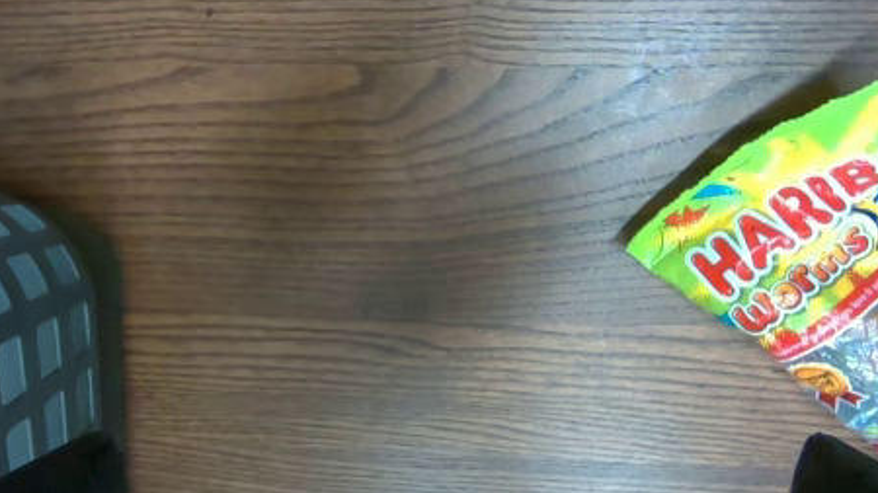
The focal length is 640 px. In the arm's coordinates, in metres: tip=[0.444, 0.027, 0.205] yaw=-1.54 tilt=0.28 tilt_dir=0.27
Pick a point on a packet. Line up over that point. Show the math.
Packet: at (865, 242)
Where the gripper would land: (477, 236)
Offset right in the picture: about 0.162 m
Offset up in the picture: about 0.006 m
Picture right, in the arm's axes = (cos(yaw), sin(yaw)) = (cos(-1.54), sin(-1.54)) = (0.031, -1.000)
Picture up, in the arm's axes = (-sin(yaw), cos(yaw)) = (1.000, 0.031)
Move = offset right * picture right + offset up * picture up = 0.162 * (0.031, -1.000) + 0.006 * (1.000, 0.031) = (0.011, -0.162) m
New position = tip + move = (0.444, 0.027) + (0.011, -0.162) = (0.455, -0.135) m
Length of the move = sqrt(0.011^2 + (-0.162)^2) = 0.162 m
Lined up already (within 0.02 m)? 0.162 >= 0.02, so no
